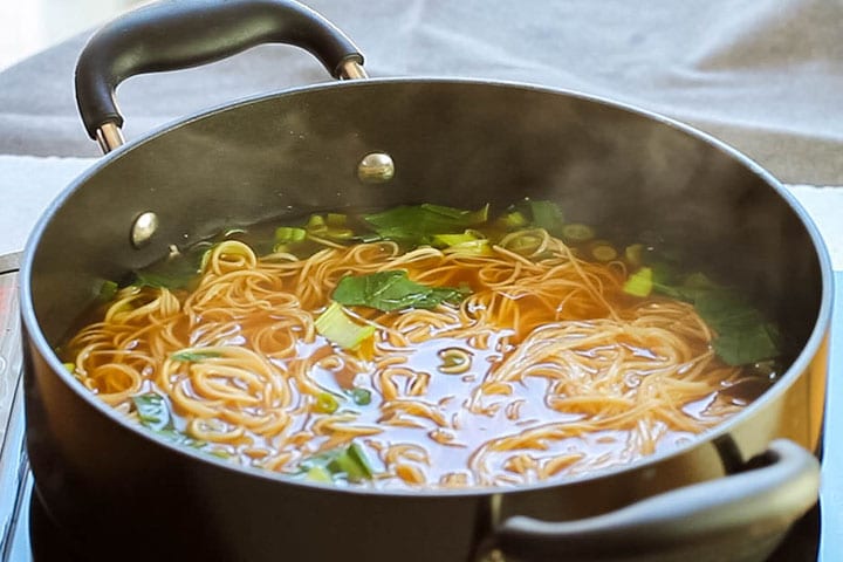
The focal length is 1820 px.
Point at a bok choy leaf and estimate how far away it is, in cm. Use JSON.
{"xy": [392, 292], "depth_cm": 63.0}
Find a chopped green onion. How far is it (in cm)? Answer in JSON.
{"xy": [342, 328], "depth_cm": 61.0}
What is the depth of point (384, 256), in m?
0.661
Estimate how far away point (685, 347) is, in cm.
60.5
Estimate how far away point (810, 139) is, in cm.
83.8
